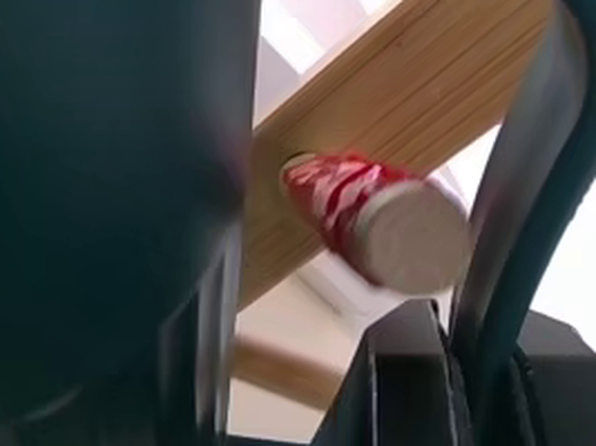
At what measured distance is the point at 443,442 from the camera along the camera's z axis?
67 mm

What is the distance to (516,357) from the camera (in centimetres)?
7.7

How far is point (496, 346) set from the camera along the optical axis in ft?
0.250

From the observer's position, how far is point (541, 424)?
0.069 meters

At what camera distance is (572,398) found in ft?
0.233

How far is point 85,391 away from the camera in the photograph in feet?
0.248

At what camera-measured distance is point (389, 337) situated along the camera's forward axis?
77 millimetres
